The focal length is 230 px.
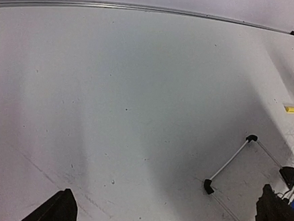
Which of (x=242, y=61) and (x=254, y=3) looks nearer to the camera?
(x=242, y=61)

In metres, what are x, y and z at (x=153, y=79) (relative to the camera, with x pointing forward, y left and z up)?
(0.423, -0.012, 0.059)

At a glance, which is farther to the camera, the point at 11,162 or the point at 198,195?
the point at 198,195

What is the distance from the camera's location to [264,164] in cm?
40.6

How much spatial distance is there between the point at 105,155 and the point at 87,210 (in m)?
0.086

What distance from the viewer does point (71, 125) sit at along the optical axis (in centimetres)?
33.9

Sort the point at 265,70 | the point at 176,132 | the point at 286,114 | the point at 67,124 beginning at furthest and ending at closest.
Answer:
1. the point at 265,70
2. the point at 286,114
3. the point at 176,132
4. the point at 67,124

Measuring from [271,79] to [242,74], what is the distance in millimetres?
105

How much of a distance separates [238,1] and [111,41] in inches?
16.03

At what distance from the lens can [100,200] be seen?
30.1 cm

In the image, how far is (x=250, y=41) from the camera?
1.922 feet

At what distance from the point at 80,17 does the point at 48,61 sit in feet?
0.432

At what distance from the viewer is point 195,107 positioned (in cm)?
42.1

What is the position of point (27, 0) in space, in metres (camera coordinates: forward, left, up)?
(0.438, 0.283, 0.245)

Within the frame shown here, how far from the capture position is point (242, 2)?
0.581 meters

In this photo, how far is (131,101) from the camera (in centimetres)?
38.9

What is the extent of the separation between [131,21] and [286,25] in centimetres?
62.5

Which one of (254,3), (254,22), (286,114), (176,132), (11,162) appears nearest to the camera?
(11,162)

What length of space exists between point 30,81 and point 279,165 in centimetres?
50.4

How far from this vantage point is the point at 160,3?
547 millimetres

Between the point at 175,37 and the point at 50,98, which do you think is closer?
the point at 50,98

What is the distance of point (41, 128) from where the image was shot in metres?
0.321

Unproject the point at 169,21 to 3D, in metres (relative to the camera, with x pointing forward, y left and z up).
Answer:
(0.518, -0.054, 0.214)
